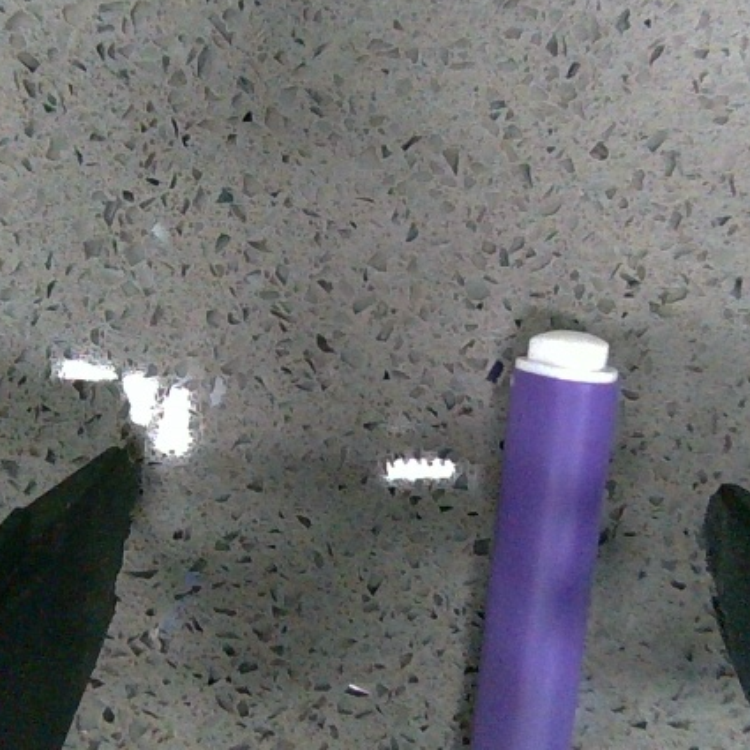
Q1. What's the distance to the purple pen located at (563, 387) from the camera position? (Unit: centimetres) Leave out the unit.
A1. 10

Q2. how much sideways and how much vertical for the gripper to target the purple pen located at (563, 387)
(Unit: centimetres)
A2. 2 to the right / 2 up

